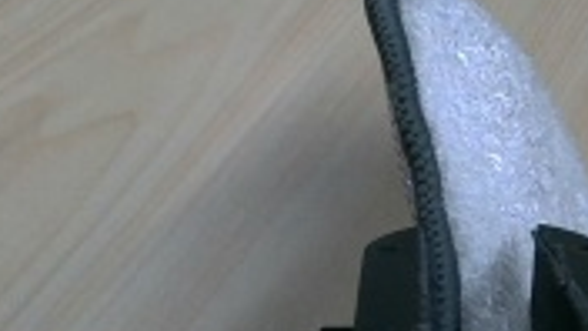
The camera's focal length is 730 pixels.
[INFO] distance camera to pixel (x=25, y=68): 8.3 inches
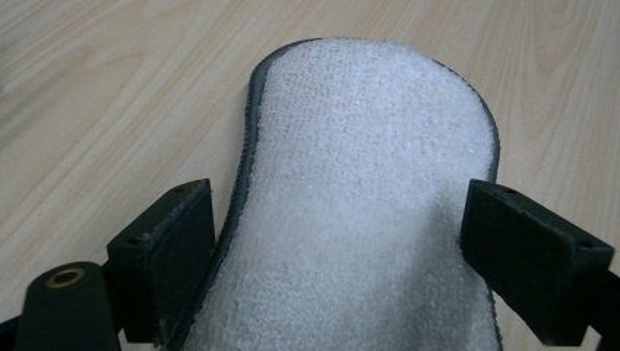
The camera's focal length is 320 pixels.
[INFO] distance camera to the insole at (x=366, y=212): 3.6 inches
